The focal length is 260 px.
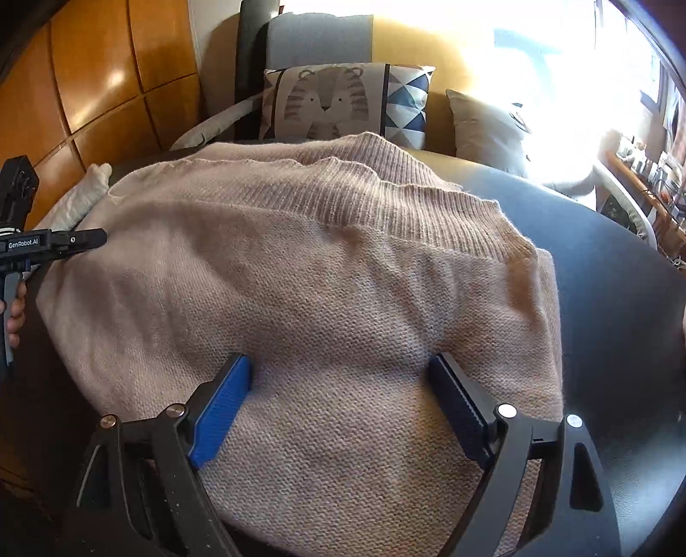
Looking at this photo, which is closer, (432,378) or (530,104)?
(432,378)

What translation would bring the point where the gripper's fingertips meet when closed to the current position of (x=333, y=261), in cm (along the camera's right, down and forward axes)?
(-0.4, -5.1, 1.6)

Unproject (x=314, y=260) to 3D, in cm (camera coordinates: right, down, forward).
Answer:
(-1.3, -1.5, 14.6)

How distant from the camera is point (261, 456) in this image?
8.8 cm

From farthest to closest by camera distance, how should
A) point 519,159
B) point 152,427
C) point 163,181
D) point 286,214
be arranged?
point 519,159
point 163,181
point 286,214
point 152,427

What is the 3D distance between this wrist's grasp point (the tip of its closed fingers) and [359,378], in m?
0.021

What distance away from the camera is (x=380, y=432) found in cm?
9.4

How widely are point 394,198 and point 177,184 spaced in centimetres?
20.2

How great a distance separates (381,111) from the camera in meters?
0.585

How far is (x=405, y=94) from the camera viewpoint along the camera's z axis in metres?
0.554

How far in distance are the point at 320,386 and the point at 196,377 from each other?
0.061 metres

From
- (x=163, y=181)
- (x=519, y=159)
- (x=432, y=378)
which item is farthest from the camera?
(x=519, y=159)

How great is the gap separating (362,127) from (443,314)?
66.3 centimetres

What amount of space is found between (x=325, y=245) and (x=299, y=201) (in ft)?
0.145

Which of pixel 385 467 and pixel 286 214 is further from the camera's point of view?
pixel 286 214

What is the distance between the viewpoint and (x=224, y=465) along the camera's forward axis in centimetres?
8.2

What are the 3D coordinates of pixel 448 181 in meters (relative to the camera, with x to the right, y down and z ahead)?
(0.121, -0.117, 0.258)

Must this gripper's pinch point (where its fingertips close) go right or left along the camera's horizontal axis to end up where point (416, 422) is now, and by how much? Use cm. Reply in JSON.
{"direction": "right", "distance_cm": 3.1}

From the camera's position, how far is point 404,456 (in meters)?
0.087

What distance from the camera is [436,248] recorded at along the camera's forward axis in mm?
149

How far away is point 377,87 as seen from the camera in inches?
21.99

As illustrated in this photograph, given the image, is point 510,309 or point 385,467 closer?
point 385,467

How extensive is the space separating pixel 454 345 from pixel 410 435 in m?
0.048

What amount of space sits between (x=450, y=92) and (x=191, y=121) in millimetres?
1207

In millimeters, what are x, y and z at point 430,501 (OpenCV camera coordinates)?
(36, 84, 73)

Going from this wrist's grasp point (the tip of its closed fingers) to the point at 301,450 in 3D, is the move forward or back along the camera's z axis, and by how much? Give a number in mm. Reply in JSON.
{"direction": "back", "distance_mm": 39}

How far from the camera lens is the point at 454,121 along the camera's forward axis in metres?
0.583
